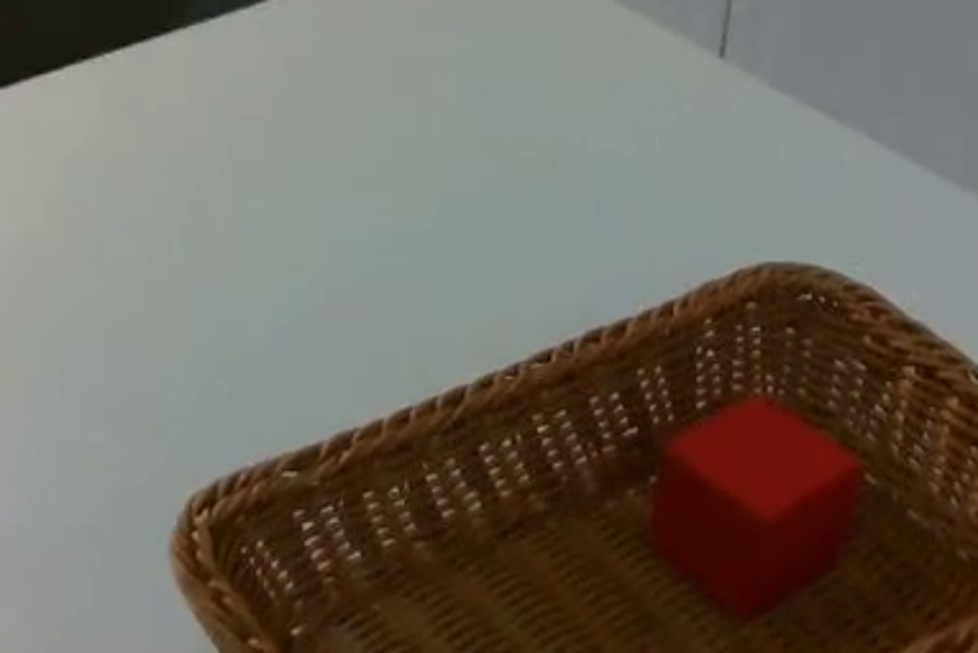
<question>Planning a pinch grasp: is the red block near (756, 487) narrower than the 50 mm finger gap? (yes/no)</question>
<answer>No</answer>
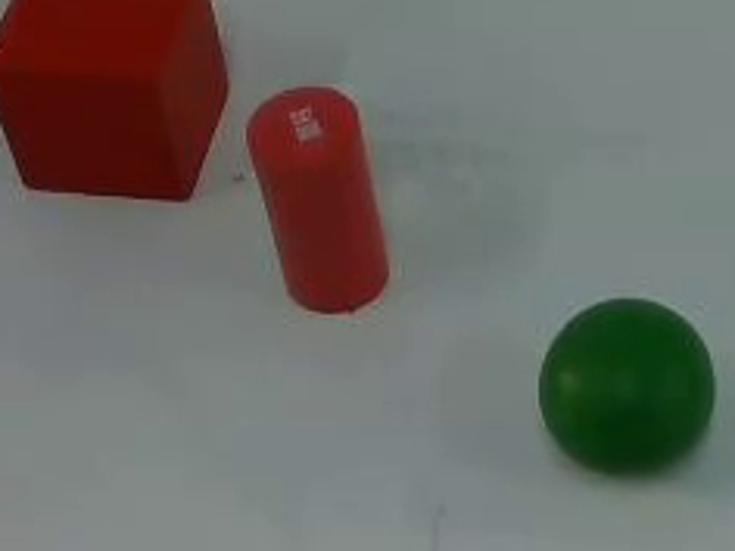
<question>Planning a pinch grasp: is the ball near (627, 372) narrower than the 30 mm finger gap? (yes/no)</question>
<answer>No</answer>
